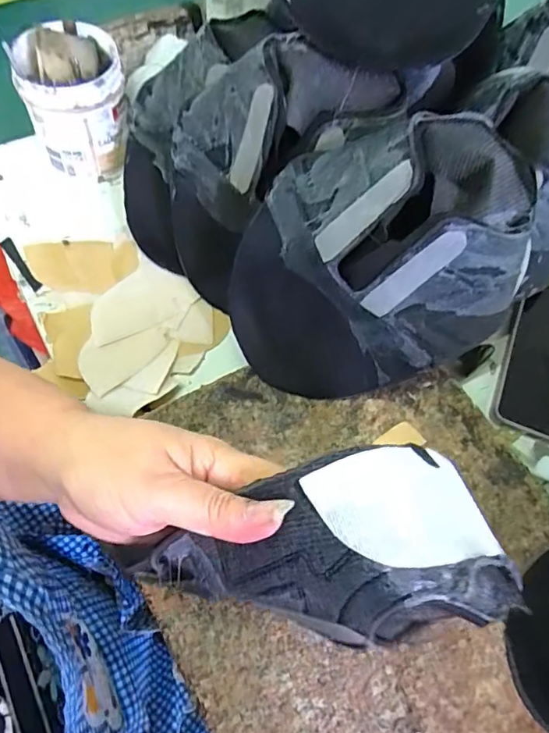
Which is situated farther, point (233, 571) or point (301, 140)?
point (301, 140)

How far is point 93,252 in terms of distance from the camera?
0.514 m

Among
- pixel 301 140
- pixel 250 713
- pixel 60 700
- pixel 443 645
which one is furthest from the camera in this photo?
pixel 301 140

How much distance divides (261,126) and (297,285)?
12.6 centimetres

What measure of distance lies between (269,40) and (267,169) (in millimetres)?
83

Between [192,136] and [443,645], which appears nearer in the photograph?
[443,645]

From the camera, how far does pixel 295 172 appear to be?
0.406 metres

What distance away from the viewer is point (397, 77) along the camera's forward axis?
426 millimetres

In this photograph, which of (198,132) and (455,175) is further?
(198,132)

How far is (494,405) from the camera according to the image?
18.22 inches

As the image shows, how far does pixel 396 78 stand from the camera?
42.6 centimetres

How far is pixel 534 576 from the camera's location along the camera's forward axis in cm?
35.5

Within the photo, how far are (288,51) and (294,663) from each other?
0.434 meters

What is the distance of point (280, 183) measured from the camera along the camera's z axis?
15.64 inches

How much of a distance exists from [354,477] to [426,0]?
1.219 feet

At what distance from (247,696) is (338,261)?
0.297 m

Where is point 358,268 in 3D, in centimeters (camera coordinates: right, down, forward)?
(5.8, -6.6, 38.3)

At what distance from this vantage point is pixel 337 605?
0.211m

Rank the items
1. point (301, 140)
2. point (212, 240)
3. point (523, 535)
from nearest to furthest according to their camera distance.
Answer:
point (523, 535), point (301, 140), point (212, 240)

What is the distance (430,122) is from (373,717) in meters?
0.392

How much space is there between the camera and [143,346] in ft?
1.515

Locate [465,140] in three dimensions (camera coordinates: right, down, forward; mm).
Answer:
(127, -148, 383)

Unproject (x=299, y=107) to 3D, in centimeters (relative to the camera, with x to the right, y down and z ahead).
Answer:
(1.8, -18.5, 41.8)
